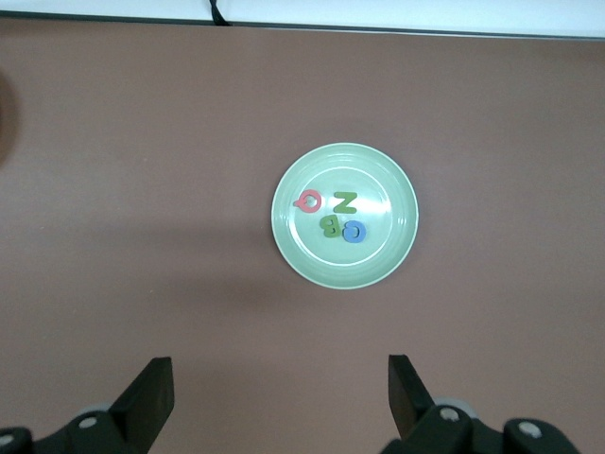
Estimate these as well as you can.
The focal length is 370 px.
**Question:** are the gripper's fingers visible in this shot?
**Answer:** yes, at the bottom

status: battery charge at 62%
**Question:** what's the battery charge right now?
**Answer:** 62%

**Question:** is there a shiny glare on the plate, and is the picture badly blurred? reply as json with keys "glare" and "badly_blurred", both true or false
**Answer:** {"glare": true, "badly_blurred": false}

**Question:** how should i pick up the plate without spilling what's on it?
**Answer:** grip it gently by the rim and keep it level so the letters don't slide off.

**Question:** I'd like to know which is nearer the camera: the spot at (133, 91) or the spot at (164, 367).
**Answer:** the spot at (164, 367)

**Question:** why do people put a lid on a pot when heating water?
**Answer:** the lid traps heat and steam, so the water boils faster and uses less energy.

